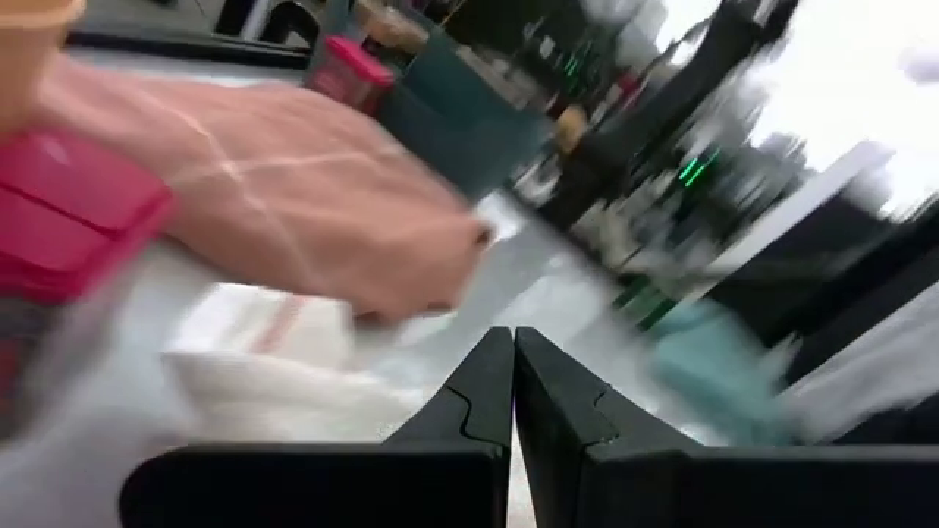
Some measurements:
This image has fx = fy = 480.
If a left-to-right scan line sweeps across the photo, does it pass the gripper after or before the red lid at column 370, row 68? Format: JSON
Answer: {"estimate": "after"}
Would pushing the red lid toward the gripper mean moving it leftward in the camera's view? Format: JSON
Answer: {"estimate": "no"}
